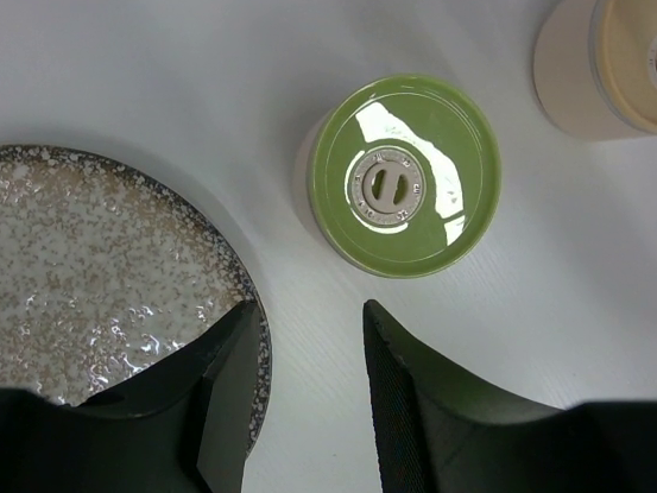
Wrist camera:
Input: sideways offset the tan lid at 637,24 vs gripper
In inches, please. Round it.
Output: Right: 8 inches
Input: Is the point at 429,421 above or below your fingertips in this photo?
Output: Below
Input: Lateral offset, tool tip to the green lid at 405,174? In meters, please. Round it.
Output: Right: 0.06 meters
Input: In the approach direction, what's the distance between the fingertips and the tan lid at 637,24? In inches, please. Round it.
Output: Roughly 8 inches
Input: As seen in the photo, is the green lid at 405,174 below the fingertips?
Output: No
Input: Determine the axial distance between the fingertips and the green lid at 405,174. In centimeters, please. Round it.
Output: Roughly 12 centimeters
